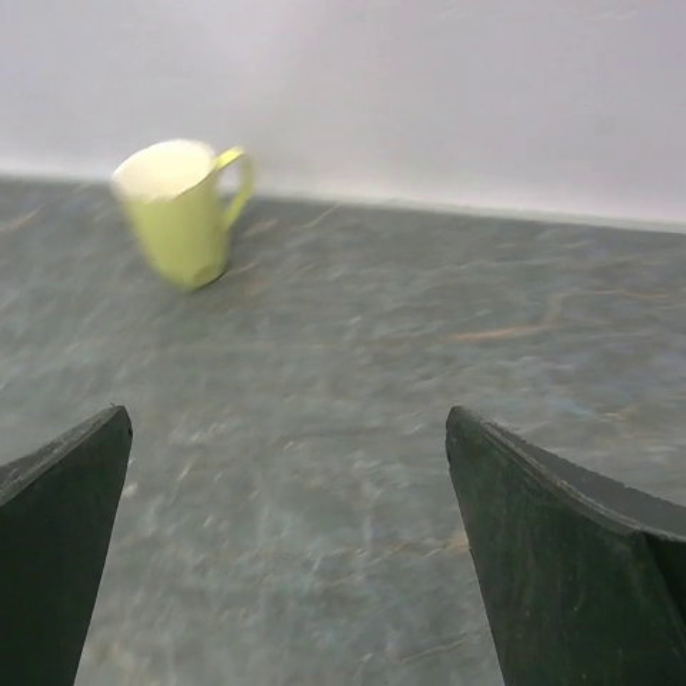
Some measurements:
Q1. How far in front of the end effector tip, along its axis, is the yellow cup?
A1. 31.6 centimetres.

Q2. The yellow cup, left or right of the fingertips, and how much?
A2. 10.2 centimetres left.

